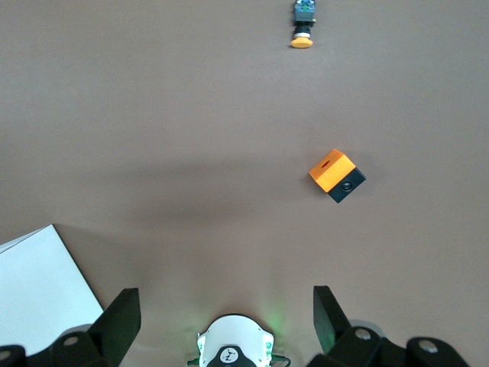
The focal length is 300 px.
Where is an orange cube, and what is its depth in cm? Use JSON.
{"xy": [336, 175], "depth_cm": 54.5}
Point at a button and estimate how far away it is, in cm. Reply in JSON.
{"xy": [303, 23], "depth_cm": 52.6}
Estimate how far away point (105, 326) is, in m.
0.115
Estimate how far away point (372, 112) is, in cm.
58.3
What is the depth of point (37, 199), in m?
0.655
